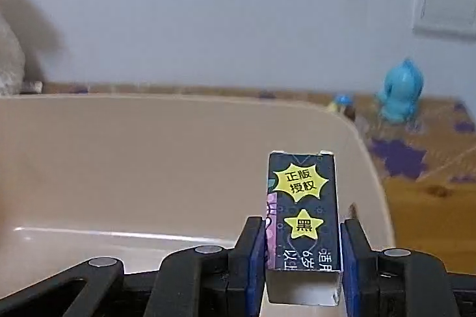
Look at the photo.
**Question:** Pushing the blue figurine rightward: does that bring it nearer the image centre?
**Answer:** no

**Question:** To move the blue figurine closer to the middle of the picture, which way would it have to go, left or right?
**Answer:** left

